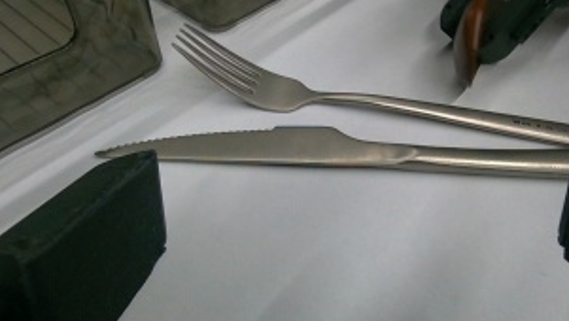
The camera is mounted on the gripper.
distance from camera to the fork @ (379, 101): 18.6 centimetres
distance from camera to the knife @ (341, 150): 17.0 centimetres
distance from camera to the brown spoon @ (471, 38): 18.5 centimetres
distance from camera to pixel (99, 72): 18.1 centimetres
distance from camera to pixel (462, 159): 16.5 centimetres
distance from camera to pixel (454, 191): 16.1 centimetres
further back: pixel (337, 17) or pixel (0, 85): pixel (337, 17)
